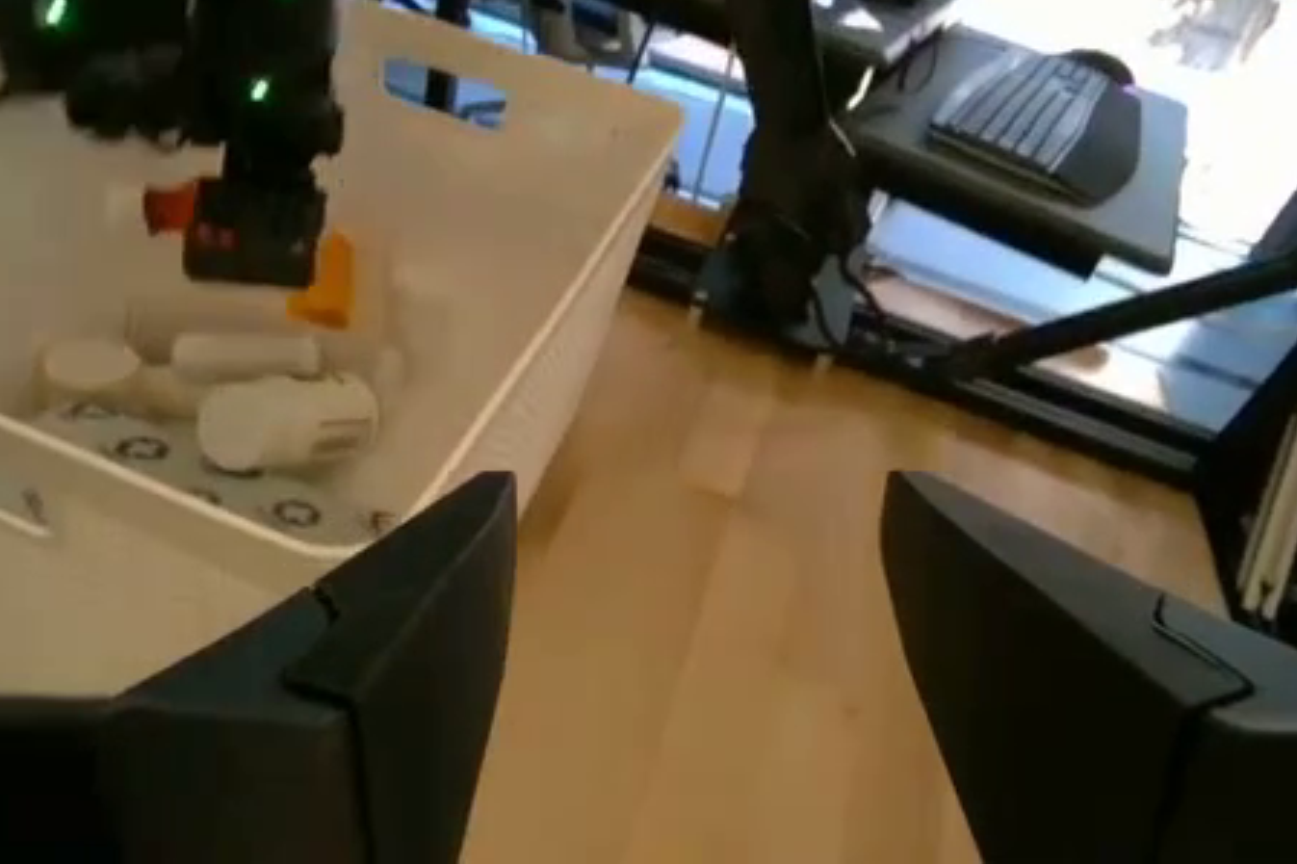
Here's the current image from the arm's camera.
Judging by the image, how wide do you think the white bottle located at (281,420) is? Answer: 5.0cm
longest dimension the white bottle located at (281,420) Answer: 9.7cm
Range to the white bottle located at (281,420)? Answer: 48.2cm
